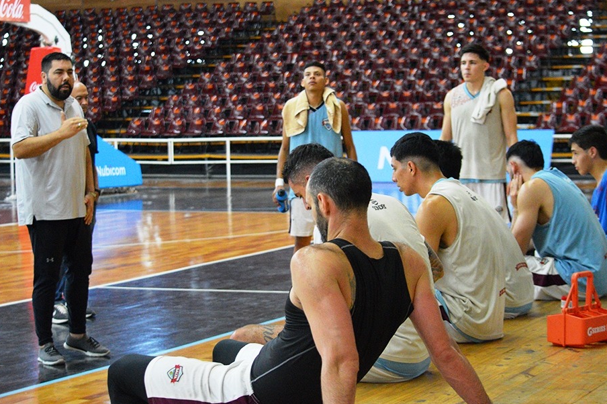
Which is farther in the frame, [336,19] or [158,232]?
[336,19]

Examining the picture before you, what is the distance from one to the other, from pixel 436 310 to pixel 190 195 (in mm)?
13107

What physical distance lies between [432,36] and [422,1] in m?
1.70

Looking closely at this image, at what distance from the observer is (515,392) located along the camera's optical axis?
13.0 feet

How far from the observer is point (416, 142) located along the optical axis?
4.50 meters

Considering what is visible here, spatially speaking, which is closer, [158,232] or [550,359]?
[550,359]

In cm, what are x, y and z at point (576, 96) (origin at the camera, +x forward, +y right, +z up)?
(1791, 535, 207)

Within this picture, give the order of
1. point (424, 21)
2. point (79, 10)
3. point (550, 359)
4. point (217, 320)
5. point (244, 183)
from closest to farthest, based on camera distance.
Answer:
point (550, 359)
point (217, 320)
point (244, 183)
point (424, 21)
point (79, 10)

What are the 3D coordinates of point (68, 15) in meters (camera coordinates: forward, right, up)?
(25.58, -6.54, 5.18)

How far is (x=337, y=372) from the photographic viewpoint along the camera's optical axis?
2486 millimetres

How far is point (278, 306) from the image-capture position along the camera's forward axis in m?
6.31

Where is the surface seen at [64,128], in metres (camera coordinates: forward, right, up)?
(4.75, -1.24, 0.38)

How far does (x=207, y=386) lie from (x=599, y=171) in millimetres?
4394

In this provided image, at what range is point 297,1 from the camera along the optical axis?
2413cm

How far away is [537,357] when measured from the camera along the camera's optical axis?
4.58 meters

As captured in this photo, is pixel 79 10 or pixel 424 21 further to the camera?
pixel 79 10

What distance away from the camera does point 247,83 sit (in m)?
21.5

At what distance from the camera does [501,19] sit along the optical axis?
21.0 meters

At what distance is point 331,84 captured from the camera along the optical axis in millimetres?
20347

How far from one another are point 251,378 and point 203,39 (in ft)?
71.4

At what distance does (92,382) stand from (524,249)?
2766mm

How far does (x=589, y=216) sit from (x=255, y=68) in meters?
16.9

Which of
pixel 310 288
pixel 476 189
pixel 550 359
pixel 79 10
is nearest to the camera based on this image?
pixel 310 288
